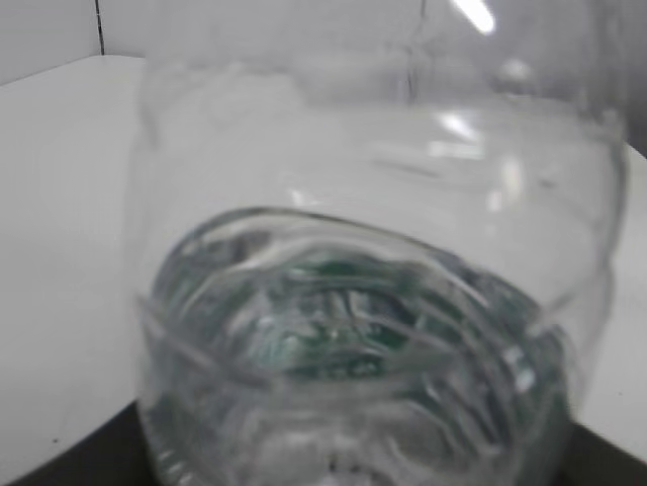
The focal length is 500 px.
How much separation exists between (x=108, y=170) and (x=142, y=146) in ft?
0.129

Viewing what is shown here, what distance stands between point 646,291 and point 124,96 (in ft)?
1.520

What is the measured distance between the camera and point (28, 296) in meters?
0.227

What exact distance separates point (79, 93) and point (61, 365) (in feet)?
1.227

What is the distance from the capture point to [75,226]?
285 millimetres

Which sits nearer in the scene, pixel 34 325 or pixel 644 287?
pixel 34 325

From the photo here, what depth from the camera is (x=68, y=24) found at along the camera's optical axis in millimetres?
562

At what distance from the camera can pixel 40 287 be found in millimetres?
234

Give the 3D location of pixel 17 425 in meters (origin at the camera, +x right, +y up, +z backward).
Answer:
(-0.100, -0.065, -0.164)

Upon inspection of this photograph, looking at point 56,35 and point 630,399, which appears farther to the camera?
point 56,35

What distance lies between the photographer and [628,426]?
7.69 inches

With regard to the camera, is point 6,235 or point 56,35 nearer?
point 6,235

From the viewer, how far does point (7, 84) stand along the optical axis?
486 mm

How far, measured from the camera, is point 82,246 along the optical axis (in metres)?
0.267

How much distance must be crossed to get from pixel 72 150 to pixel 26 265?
0.154 metres

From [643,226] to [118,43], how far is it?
59.3cm

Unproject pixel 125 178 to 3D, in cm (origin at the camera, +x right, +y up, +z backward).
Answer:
(-13.5, 3.3, -34.2)

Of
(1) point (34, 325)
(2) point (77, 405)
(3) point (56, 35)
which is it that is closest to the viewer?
(2) point (77, 405)

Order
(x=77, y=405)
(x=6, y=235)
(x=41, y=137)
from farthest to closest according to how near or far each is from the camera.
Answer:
(x=41, y=137)
(x=6, y=235)
(x=77, y=405)

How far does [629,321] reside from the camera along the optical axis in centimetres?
24.9

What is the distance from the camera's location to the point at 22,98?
46.0cm

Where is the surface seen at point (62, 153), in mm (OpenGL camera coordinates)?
(-192, 54, -369)

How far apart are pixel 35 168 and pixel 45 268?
0.128 metres
